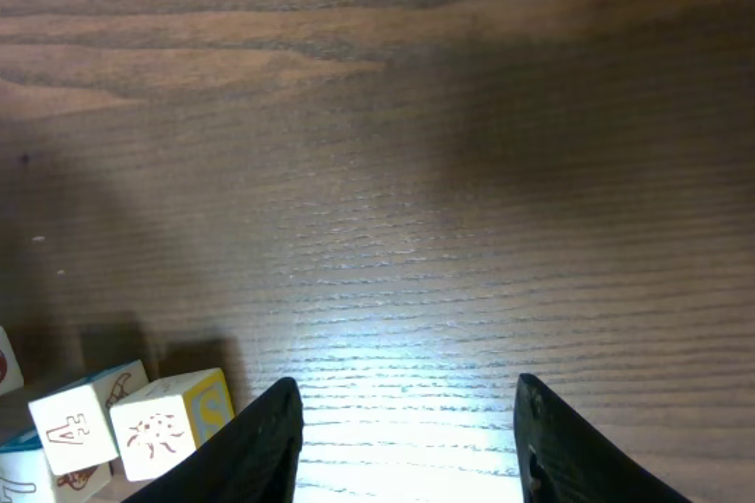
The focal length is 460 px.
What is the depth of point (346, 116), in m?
0.179
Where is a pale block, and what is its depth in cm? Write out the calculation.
Location: (70, 414)
Opposite edges: (83, 379), (110, 459)
Apparent size = sqrt((110 - 83)^2 + (459 - 379)^2) = 84 px
Physical size ≈ 3.2 cm
Distance = focal length * physical size / apparent size = 460 * 3.2 / 84 = 17.5 cm
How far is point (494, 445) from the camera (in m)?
0.182
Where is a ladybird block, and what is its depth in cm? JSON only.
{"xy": [175, 412], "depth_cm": 16.5}
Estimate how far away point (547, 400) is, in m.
0.080
